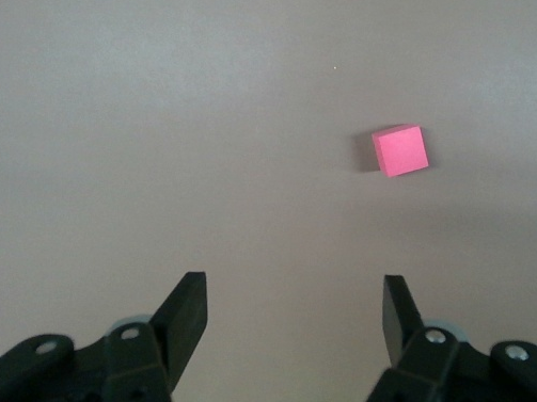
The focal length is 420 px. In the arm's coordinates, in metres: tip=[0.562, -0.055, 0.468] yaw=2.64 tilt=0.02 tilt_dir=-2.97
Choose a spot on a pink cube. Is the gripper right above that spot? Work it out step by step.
Pink cube: at (400, 151)
Spot straight below the gripper: (308, 168)
Offset right in the picture ≈ 0.130 m
Offset up in the picture ≈ 0.028 m
Picture right, in the arm's axes = (cos(yaw), sin(yaw)) = (cos(2.64), sin(2.64)) = (-0.877, 0.481)
Picture up, in the arm's axes = (-sin(yaw), cos(yaw)) = (-0.481, -0.877)
Move = offset right · picture right + offset up · picture up = 0.130 · (-0.877, 0.481) + 0.028 · (-0.481, -0.877) = (-0.127, 0.038) m
Goal = tip + move = (0.562, -0.055) + (-0.127, 0.038) = (0.435, -0.017) m
Length of the move = √((-0.127)² + 0.038²) = 0.133 m
Lined up (within 0.02 m)? 0.133 ≥ 0.02, so no
